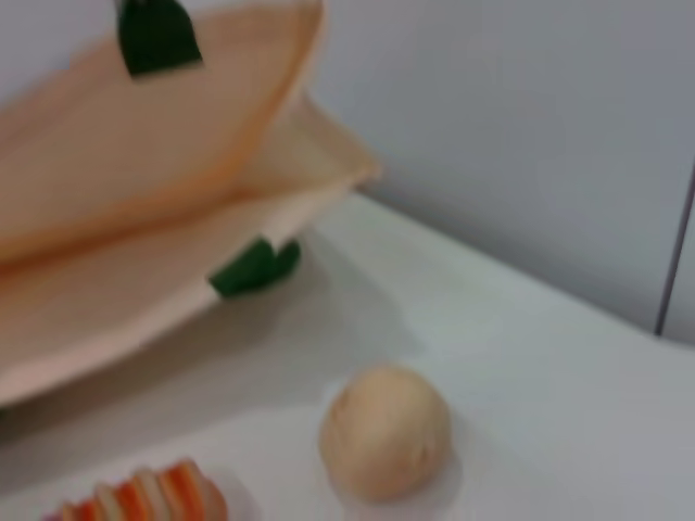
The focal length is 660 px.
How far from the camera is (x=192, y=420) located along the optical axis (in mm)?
340

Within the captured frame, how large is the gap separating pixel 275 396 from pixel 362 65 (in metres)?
0.330

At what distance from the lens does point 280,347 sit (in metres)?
0.388

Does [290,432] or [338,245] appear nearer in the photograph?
[290,432]

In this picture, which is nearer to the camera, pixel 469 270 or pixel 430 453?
pixel 430 453

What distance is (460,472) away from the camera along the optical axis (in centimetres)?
30.2

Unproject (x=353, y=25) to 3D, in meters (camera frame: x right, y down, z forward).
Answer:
(-0.001, -0.202, 0.563)

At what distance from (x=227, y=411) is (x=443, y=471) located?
11.6 centimetres

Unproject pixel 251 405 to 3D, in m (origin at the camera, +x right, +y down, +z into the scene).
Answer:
(-0.055, 0.076, 0.348)

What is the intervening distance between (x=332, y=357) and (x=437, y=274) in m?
0.110

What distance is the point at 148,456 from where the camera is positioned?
0.321m

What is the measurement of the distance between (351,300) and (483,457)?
0.150 metres

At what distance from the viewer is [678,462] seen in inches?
11.81

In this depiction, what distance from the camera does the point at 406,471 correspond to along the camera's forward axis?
0.274 meters

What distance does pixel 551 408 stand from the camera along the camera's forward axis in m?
0.334

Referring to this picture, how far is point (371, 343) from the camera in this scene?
387mm

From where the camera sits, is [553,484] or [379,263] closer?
[553,484]

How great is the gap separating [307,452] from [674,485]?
16.5 cm

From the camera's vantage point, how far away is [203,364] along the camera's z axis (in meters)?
0.379

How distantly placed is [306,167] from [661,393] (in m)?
0.240

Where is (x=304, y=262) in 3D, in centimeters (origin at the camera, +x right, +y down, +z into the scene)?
(-3.6, 0.0, 47.2)
